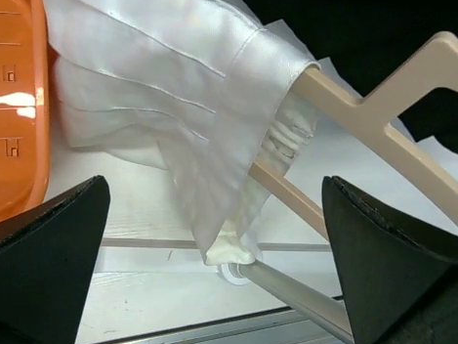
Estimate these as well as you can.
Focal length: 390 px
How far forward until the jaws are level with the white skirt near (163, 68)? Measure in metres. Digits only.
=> 0.091
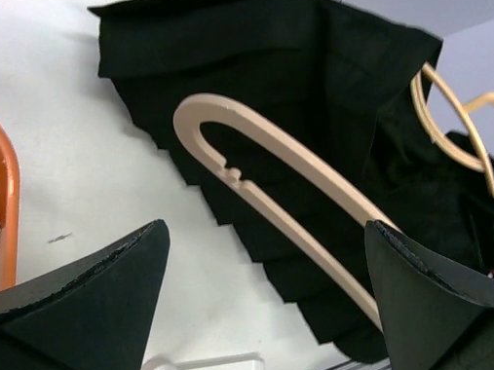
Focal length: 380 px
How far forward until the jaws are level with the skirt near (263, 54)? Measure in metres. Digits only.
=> 0.207
